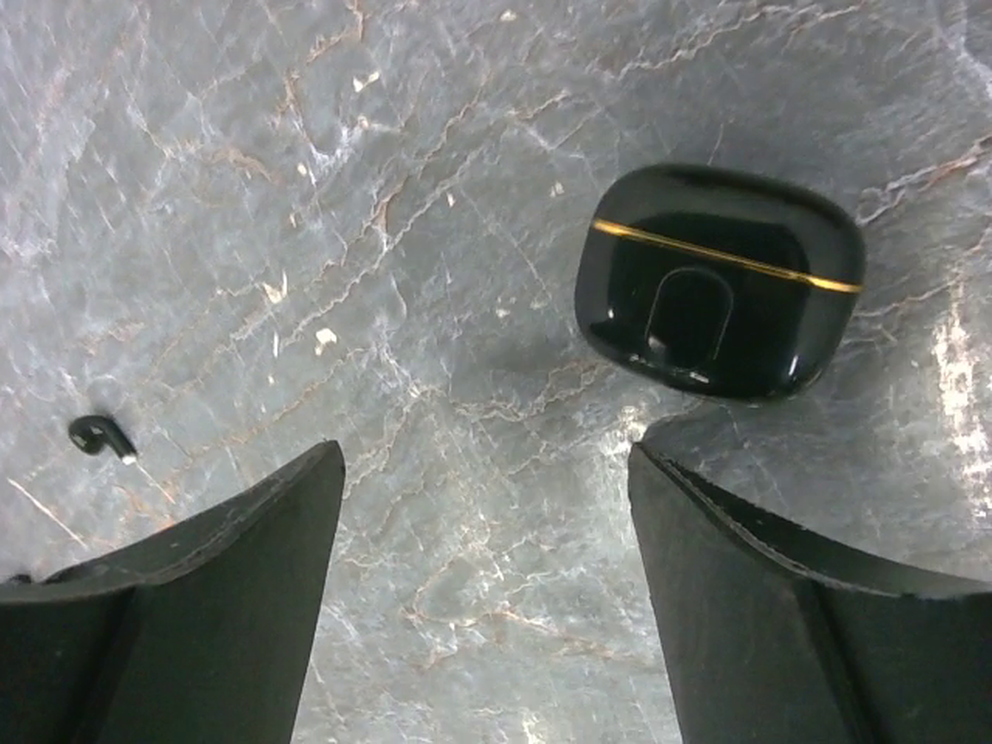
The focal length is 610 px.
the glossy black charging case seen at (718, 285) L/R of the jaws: right
